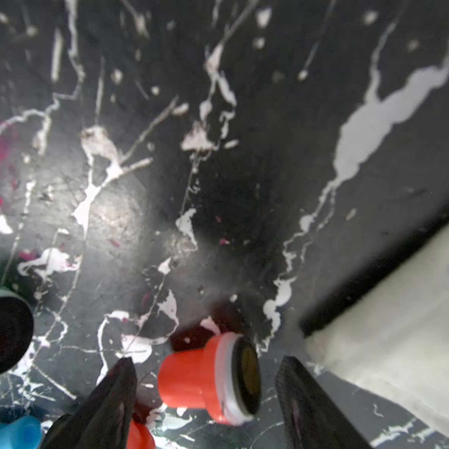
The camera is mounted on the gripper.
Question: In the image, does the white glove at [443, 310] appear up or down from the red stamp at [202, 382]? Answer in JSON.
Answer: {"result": "up"}

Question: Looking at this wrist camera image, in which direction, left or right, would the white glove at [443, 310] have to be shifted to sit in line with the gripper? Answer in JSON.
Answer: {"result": "left"}

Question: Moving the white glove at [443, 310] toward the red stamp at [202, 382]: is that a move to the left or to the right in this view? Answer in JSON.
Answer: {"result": "left"}

